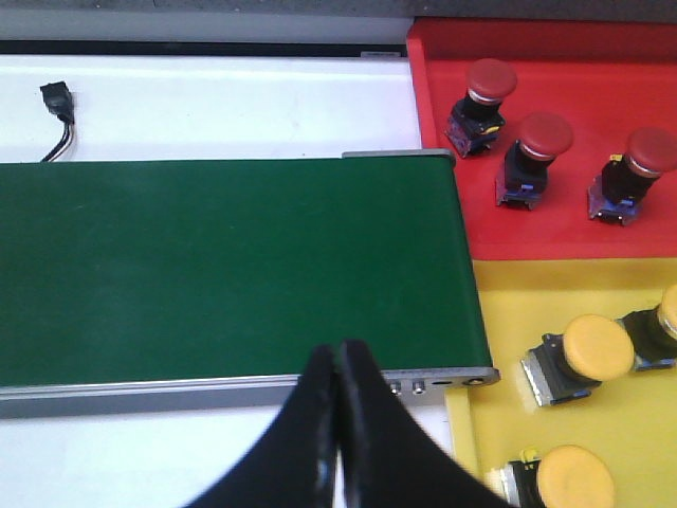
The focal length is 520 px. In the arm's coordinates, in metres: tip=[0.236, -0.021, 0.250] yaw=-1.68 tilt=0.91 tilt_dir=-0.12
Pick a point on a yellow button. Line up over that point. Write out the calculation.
Yellow button: pixel (572, 476)
Going straight down, the gripper lands at: (341, 501)
Error right in the image ≈ 0.113 m
Error up in the image ≈ 0.003 m
Image right, in the arm's axes = (cos(yaw), sin(yaw)) = (cos(-1.68), sin(-1.68)) = (-0.109, -0.994)
Image up, in the arm's axes = (-sin(yaw), cos(yaw)) = (0.994, -0.109)
Move = error right × image right + error up × image up = 0.113 × (-0.109, -0.994) + 0.003 × (0.994, -0.109) = (-0.009, -0.113) m
New position = tip + move = (0.236, -0.021) + (-0.009, -0.113) = (0.227, -0.134) m
Length of the move = √((-0.009)² + (-0.113)²) = 0.113 m
Already lined up (within 0.02 m)? 0.113 ≥ 0.02, so no
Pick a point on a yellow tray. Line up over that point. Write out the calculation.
Yellow tray: pixel (626, 422)
Going straight down, the gripper lands at: (341, 501)
Error right in the image ≈ 0.187 m
Error up in the image ≈ 0.045 m
Image right, in the arm's axes = (cos(yaw), sin(yaw)) = (cos(-1.68), sin(-1.68)) = (-0.109, -0.994)
Image up, in the arm's axes = (-sin(yaw), cos(yaw)) = (0.994, -0.109)
Move = error right × image right + error up × image up = 0.187 × (-0.109, -0.994) + 0.045 × (0.994, -0.109) = (0.024, -0.191) m
New position = tip + move = (0.236, -0.021) + (0.024, -0.191) = (0.260, -0.212) m
Length of the move = √(0.024² + (-0.191)²) = 0.193 m
Already lined up (within 0.02 m)? 0.193 ≥ 0.02, so no
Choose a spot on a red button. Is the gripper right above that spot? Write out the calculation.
Red button: pixel (652, 145)
Going straight down, the gripper lands at: (341, 501)
Error right in the image ≈ 0.213 m
Error up in the image ≈ 0.207 m
Image right, in the arm's axes = (cos(yaw), sin(yaw)) = (cos(-1.68), sin(-1.68)) = (-0.109, -0.994)
Image up, in the arm's axes = (-sin(yaw), cos(yaw)) = (0.994, -0.109)
Move = error right × image right + error up × image up = 0.213 × (-0.109, -0.994) + 0.207 × (0.994, -0.109) = (0.183, -0.234) m
New position = tip + move = (0.236, -0.021) + (0.183, -0.234) = (0.419, -0.255) m
Length of the move = √(0.183² + (-0.234)²) = 0.297 m
Lined up (within 0.02 m)? 0.297 ≥ 0.02, so no
